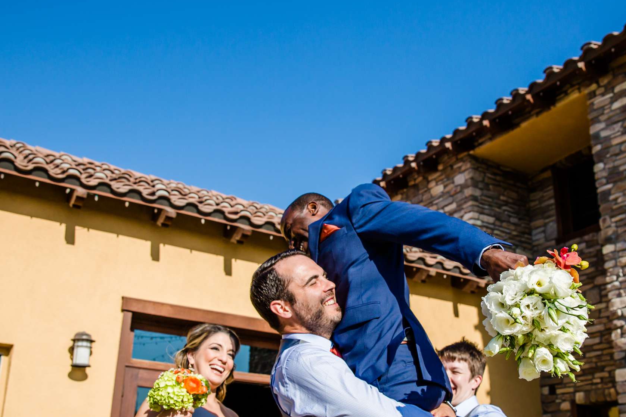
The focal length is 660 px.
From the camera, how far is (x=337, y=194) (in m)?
9.83

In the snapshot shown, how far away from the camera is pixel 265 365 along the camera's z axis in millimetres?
6953

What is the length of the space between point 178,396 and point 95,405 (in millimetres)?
3166

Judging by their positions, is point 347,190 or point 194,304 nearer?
point 194,304

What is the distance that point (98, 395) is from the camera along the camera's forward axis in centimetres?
569

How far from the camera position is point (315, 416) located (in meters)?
1.79

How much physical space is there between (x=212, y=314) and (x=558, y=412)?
5.18 metres

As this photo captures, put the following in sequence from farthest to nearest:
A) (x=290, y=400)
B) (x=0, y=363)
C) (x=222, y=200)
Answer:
(x=222, y=200), (x=0, y=363), (x=290, y=400)

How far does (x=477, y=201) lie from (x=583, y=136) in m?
1.76

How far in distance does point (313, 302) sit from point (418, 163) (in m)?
9.35

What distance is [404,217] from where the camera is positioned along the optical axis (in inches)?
71.9

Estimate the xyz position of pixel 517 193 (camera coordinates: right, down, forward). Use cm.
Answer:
(326, -24, 1074)

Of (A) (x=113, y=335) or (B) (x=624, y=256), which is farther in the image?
(B) (x=624, y=256)

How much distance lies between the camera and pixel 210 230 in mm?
6924

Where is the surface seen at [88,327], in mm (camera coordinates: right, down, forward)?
(-2012, 1068, 5852)

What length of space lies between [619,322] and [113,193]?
617cm

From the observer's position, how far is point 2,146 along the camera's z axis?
5.94m

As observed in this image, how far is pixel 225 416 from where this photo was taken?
3660mm

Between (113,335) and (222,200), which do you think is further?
(222,200)

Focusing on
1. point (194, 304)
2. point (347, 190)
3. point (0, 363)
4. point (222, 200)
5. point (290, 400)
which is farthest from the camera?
point (347, 190)

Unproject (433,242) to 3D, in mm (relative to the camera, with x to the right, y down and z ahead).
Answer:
(312, 89, 1733)

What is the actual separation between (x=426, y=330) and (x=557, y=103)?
12.1ft

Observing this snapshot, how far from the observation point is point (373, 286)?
1955 mm
